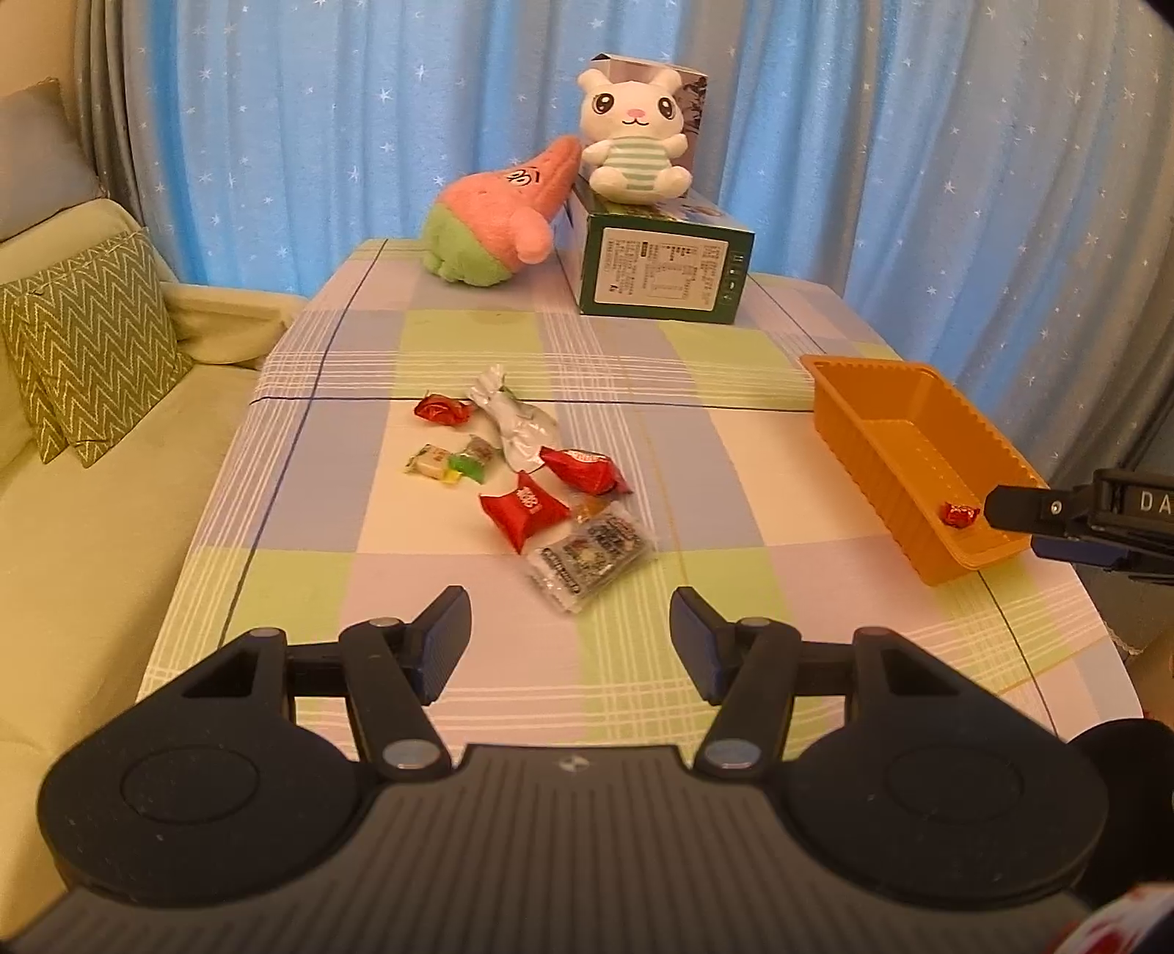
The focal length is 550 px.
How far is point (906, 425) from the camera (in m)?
0.549
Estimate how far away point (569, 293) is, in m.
0.677
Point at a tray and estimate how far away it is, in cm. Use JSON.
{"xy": [915, 445], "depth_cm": 52.5}
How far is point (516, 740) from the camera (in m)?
0.266
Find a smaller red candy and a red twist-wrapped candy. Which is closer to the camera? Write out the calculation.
Smaller red candy: at (438, 409), depth ≈ 44.5 cm
Red twist-wrapped candy: at (523, 511), depth ≈ 35.6 cm
Depths: 35.6 < 44.5
Answer: red twist-wrapped candy
